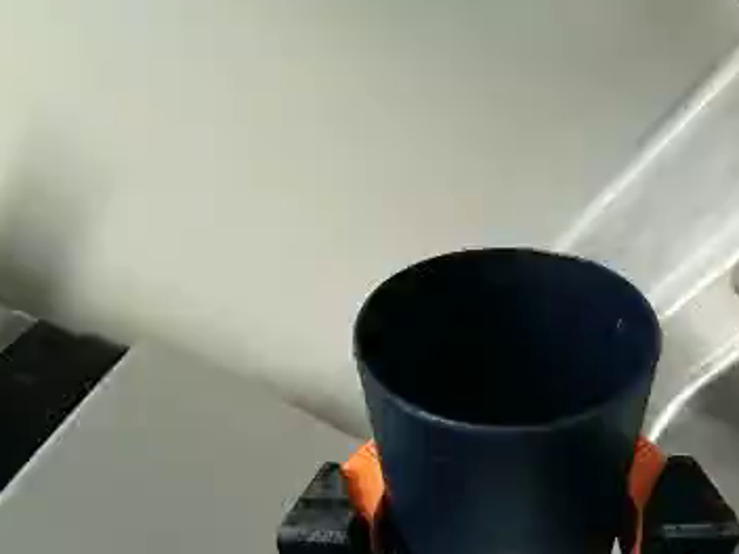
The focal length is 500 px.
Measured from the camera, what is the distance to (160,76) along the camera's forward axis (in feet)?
1.465

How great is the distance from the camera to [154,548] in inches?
13.94

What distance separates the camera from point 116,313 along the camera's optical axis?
57.1cm

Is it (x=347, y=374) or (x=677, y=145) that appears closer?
(x=677, y=145)

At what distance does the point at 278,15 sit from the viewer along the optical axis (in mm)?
407

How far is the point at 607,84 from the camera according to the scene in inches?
14.55

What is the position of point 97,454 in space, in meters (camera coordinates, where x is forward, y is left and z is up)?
(0.386, 0.180, -0.123)

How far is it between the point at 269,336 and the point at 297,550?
1.434ft

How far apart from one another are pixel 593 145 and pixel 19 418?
45.6cm

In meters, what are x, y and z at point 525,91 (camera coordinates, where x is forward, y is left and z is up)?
(0.387, -0.119, 0.141)

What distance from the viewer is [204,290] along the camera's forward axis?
0.538m

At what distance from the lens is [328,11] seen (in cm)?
39.7

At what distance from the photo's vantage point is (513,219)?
17.10 inches

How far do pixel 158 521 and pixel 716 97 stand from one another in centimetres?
49.3

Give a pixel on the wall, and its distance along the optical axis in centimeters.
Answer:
(234, 99), 44.3 centimeters

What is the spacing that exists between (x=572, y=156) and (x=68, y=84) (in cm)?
38.8

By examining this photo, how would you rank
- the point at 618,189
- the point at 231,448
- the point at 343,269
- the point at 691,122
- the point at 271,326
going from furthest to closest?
the point at 271,326, the point at 343,269, the point at 231,448, the point at 618,189, the point at 691,122

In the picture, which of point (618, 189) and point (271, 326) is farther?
point (271, 326)
